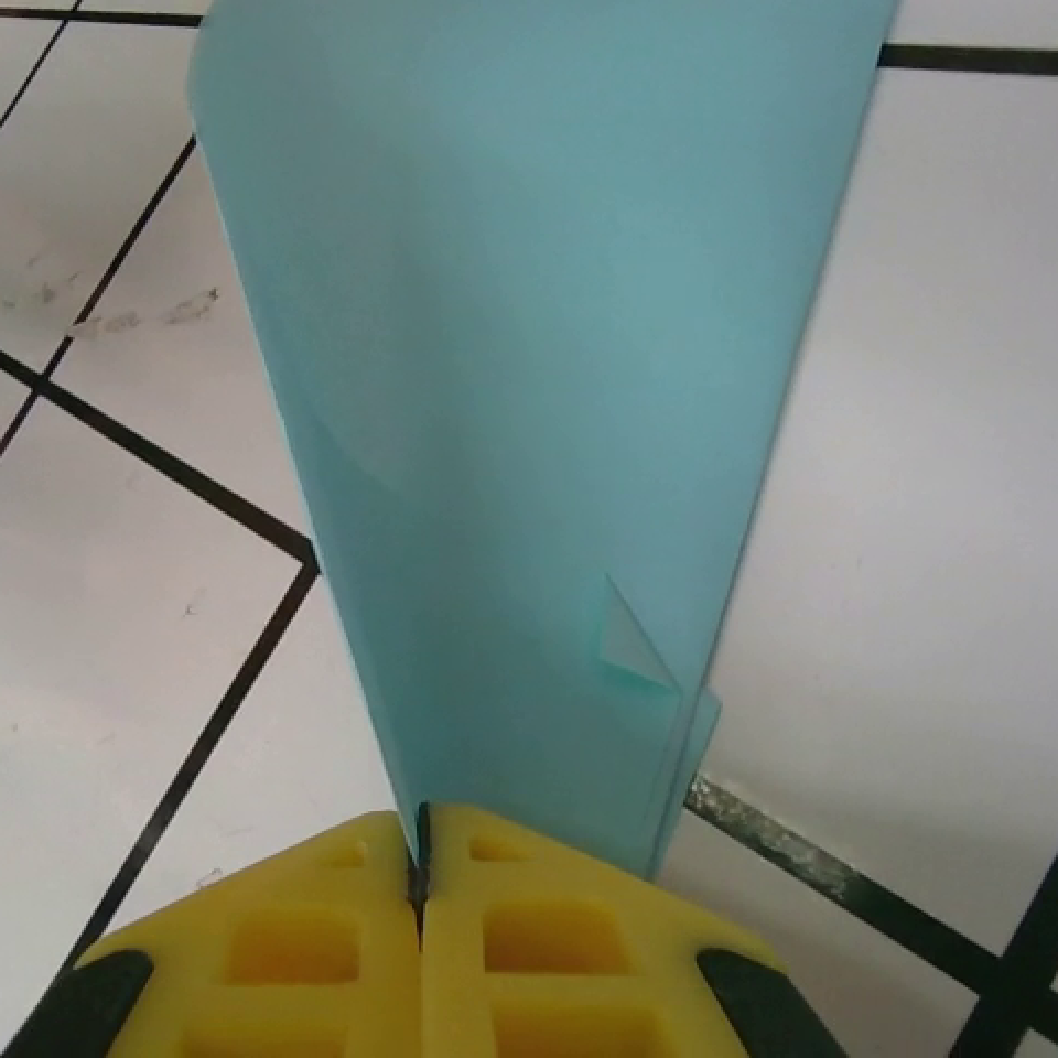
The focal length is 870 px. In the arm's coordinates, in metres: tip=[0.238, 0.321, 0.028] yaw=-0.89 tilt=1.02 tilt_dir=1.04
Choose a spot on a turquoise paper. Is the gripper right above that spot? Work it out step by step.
Turquoise paper: at (527, 225)
Spot straight below the gripper: (497, 873)
Gap right in the picture: about 0.015 m
Gap up in the picture: about 0.096 m
Picture right, in the arm's axes = (cos(yaw), sin(yaw)) = (cos(-0.89), sin(-0.89)) = (0.629, -0.777)
Picture up, in the arm's axes = (-sin(yaw), cos(yaw)) = (0.777, 0.629)
Move = gap right * picture right + gap up * picture up = 0.015 * (0.629, -0.777) + 0.096 * (0.777, 0.629) = (0.084, 0.049) m
Goal = tip + move = (0.238, 0.321) + (0.084, 0.049) = (0.322, 0.370) m
Length of the move = sqrt(0.084^2 + 0.049^2) = 0.097 m
Lined up (within 0.02 m)? 0.097 >= 0.02, so no
